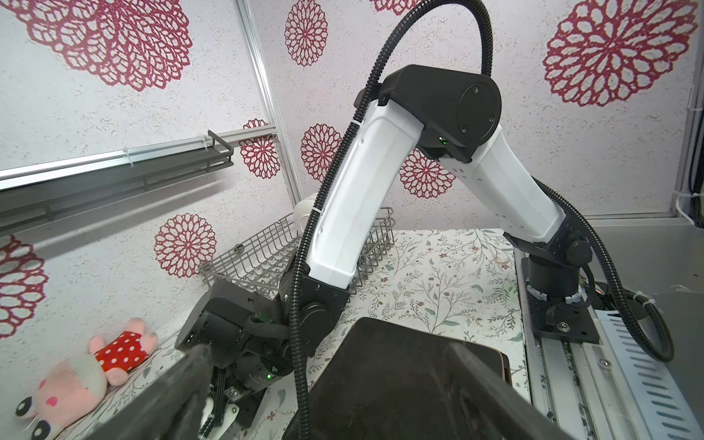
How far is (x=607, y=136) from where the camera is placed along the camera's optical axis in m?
0.522

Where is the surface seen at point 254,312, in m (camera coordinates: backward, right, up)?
(-0.253, -0.079, -0.091)

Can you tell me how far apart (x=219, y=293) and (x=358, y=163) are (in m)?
0.183

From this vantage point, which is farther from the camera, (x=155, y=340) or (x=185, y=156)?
(x=185, y=156)

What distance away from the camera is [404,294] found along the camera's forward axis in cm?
53.1

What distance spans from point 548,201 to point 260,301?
1.325ft

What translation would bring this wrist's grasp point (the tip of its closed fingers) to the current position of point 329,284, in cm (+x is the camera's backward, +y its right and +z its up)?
(-16.5, -0.1, -1.5)

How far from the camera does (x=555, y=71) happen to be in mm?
525

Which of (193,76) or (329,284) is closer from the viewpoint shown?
(329,284)

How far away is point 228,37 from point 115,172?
568 mm

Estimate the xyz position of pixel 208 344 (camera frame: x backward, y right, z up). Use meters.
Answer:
(-0.236, -0.117, -0.113)

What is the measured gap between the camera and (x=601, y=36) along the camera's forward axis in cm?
47.8

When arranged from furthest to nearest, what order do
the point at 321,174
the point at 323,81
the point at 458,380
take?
the point at 321,174 > the point at 323,81 > the point at 458,380

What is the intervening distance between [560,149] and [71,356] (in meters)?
1.123

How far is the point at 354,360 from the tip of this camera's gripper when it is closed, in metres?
0.292

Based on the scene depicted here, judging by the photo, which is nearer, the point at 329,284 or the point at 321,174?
the point at 329,284

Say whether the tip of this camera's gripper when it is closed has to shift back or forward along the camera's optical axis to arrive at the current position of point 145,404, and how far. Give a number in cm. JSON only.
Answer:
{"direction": "back", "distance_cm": 2.9}

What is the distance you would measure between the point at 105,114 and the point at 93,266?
1.054 ft

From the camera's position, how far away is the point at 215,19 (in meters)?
0.784

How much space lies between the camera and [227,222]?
81.0 centimetres

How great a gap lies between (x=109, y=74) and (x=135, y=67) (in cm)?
6.3

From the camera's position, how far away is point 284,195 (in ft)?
3.361

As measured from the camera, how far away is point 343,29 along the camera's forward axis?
0.730 m

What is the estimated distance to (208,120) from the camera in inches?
30.06

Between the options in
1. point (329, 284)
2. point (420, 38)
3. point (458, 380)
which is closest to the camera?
point (458, 380)

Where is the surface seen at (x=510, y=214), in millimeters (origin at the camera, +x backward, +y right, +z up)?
(-348, 254, 4)

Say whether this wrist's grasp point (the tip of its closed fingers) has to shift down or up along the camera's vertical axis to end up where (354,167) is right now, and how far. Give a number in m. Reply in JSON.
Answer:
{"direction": "up", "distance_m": 0.098}
